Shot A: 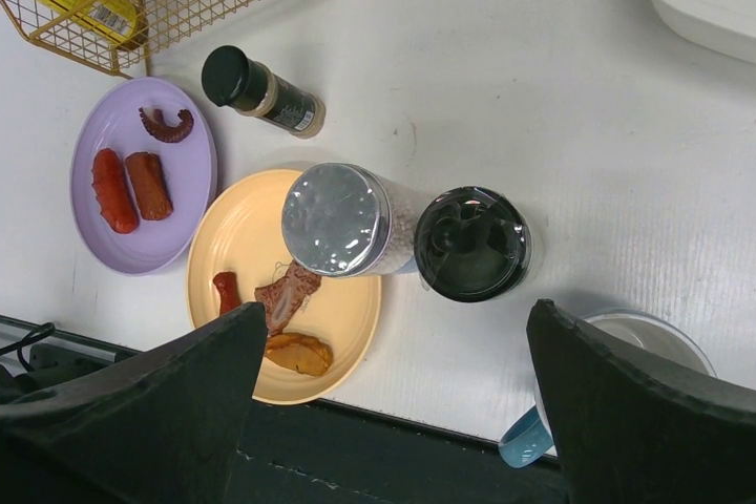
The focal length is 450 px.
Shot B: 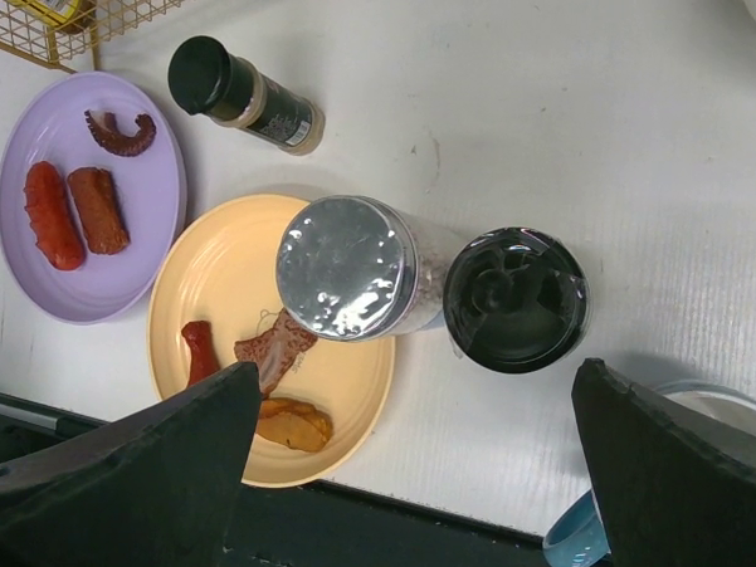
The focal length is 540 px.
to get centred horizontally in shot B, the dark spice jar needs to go right.
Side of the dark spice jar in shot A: left.
